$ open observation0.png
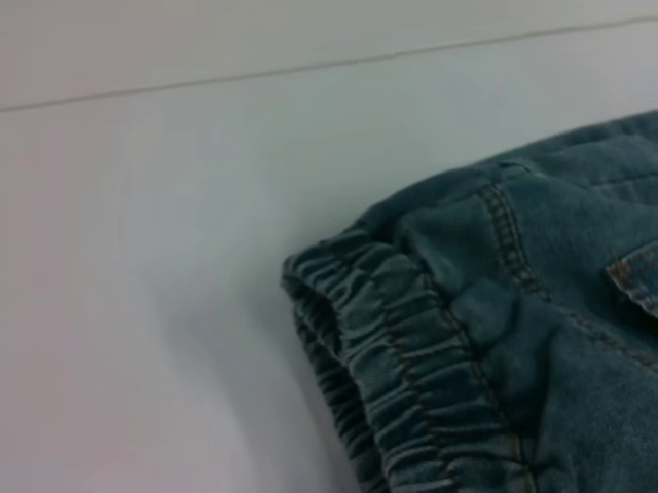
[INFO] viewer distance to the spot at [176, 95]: 32.4 centimetres
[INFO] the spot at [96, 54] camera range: 33.3 centimetres
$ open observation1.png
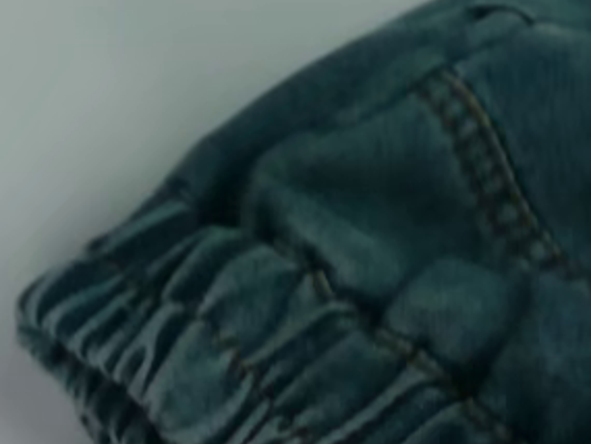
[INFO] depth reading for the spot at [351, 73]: 28.3 centimetres
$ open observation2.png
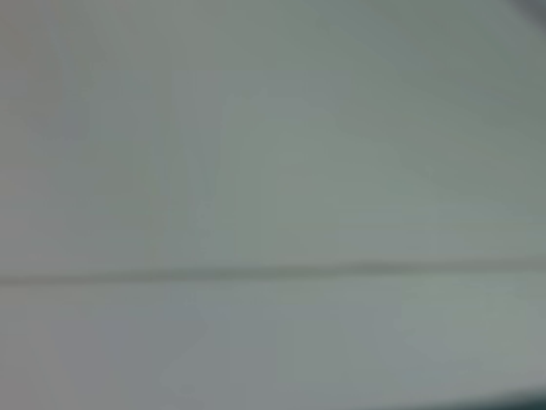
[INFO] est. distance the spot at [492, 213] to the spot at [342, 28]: 20.3 centimetres
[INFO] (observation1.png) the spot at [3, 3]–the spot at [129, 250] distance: 8.7 centimetres
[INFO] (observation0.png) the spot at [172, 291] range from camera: 25.3 centimetres
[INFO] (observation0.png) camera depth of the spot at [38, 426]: 21.3 centimetres
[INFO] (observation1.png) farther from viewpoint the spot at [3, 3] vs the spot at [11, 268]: the spot at [3, 3]
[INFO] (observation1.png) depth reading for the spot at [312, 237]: 25.0 centimetres
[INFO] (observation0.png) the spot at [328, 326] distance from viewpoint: 23.7 centimetres
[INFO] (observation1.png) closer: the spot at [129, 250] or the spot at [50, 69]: the spot at [129, 250]
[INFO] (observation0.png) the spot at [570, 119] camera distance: 36.8 centimetres
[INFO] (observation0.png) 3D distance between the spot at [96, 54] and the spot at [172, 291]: 15.5 centimetres
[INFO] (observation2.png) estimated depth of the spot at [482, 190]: 72.4 centimetres
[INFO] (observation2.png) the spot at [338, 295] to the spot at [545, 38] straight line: 60.2 centimetres
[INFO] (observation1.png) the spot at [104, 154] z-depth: 27.3 centimetres
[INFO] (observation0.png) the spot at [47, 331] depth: 23.4 centimetres
